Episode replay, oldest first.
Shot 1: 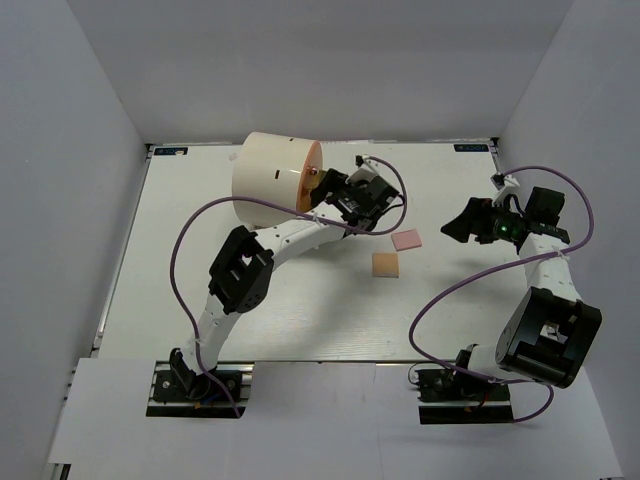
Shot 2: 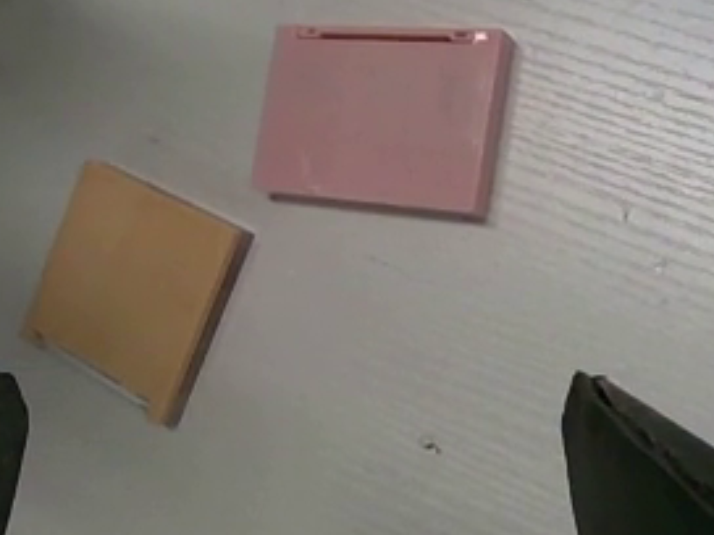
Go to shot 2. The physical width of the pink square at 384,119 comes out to 52 mm.
